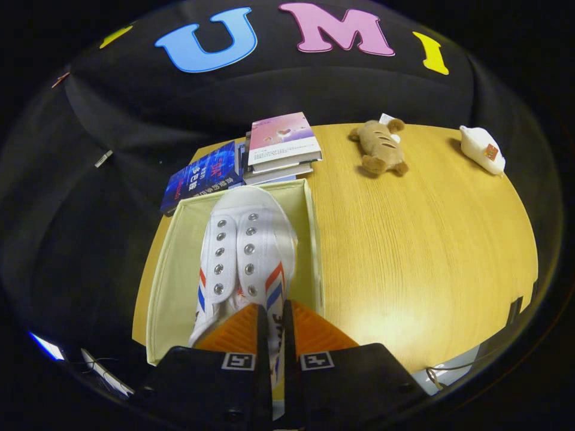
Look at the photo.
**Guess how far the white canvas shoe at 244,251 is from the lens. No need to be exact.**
15cm.

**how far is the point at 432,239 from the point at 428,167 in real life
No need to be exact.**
26cm.

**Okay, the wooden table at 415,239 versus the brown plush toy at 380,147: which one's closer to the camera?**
The wooden table.

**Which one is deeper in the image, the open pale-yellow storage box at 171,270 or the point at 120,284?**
The point at 120,284.

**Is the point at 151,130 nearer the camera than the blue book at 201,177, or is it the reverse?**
The blue book at 201,177.

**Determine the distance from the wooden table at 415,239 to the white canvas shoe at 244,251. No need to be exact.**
33cm.

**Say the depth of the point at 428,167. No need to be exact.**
43cm.

